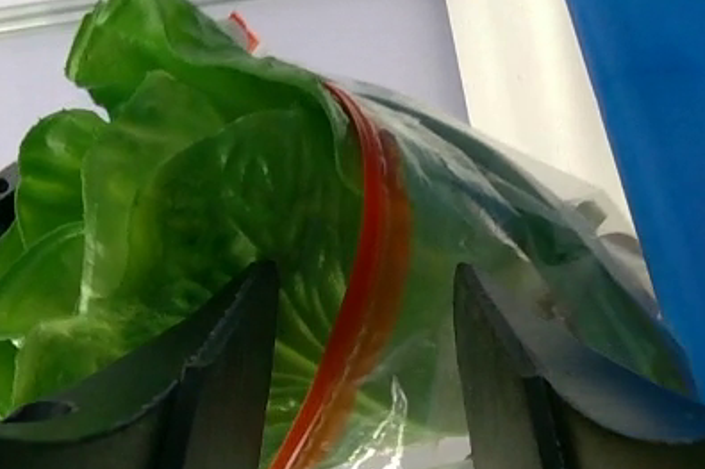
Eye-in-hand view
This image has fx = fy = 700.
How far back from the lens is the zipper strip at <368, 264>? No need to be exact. 14 centimeters
